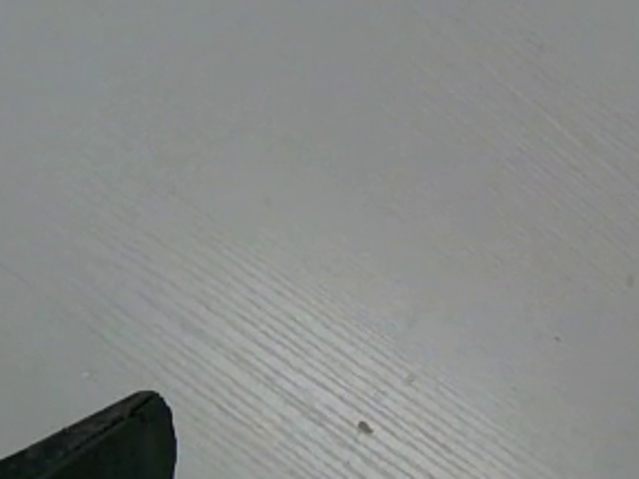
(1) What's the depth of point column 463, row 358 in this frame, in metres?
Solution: 0.380 metres.
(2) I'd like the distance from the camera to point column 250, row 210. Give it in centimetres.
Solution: 38.2 centimetres.
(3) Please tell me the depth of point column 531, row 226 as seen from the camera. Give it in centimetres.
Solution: 40.7 centimetres.
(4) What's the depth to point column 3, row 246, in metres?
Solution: 0.358 metres.
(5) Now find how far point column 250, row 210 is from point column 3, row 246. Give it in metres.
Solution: 0.098 metres.
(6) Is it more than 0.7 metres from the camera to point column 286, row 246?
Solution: No.
